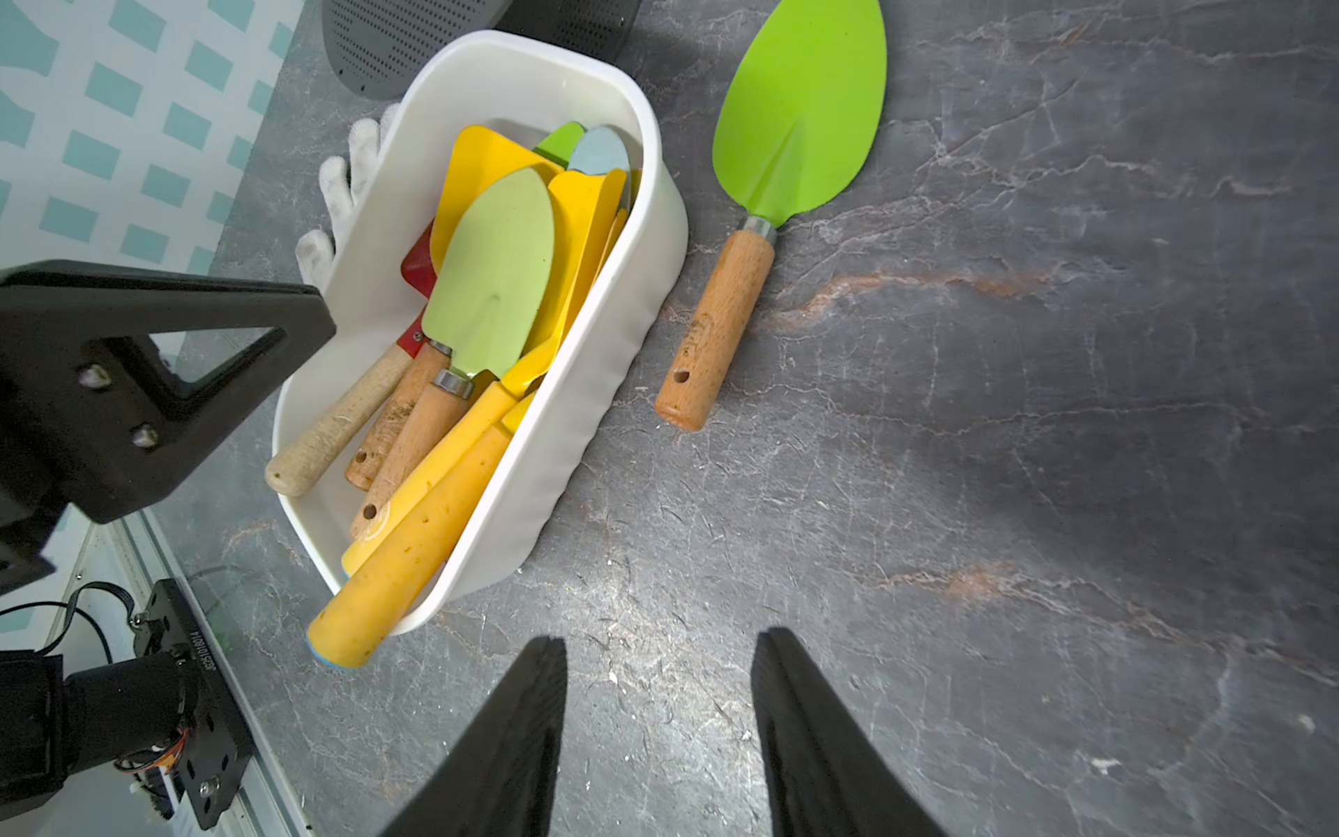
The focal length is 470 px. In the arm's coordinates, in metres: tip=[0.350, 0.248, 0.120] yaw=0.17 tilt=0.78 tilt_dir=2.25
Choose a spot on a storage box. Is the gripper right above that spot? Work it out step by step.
Storage box: at (509, 82)
Spot straight below the gripper: (778, 589)
Gap right in the picture ≈ -0.108 m
Gap up in the picture ≈ 0.217 m
Picture right, in the arm's axes = (cos(yaw), sin(yaw)) = (cos(0.17), sin(0.17)) = (0.986, 0.169)
Picture up, in the arm's axes = (-sin(yaw), cos(yaw)) = (-0.169, 0.986)
Move = gap right × picture right + gap up × picture up = -0.108 × (0.986, 0.169) + 0.217 × (-0.169, 0.986) = (-0.143, 0.196) m
New position = tip + move = (0.350, 0.248) + (-0.143, 0.196) = (0.207, 0.444) m
Distance to move = √((-0.143)² + 0.196²) = 0.243 m
Lined up (within 0.02 m)? 0.243 ≥ 0.02, so no
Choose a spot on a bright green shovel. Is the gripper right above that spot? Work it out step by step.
Bright green shovel: at (802, 109)
Spot straight below the gripper: (778, 589)
Gap right in the picture ≈ 0.021 m
Gap up in the picture ≈ 0.192 m
Picture right, in the arm's axes = (cos(yaw), sin(yaw)) = (cos(0.17), sin(0.17)) = (0.986, 0.169)
Picture up, in the arm's axes = (-sin(yaw), cos(yaw)) = (-0.169, 0.986)
Move = gap right × picture right + gap up × picture up = 0.021 × (0.986, 0.169) + 0.192 × (-0.169, 0.986) = (-0.012, 0.193) m
New position = tip + move = (0.350, 0.248) + (-0.012, 0.193) = (0.338, 0.441) m
Distance to move = √((-0.012)² + 0.193²) = 0.193 m
Lined up (within 0.02 m)? 0.193 ≥ 0.02, so no
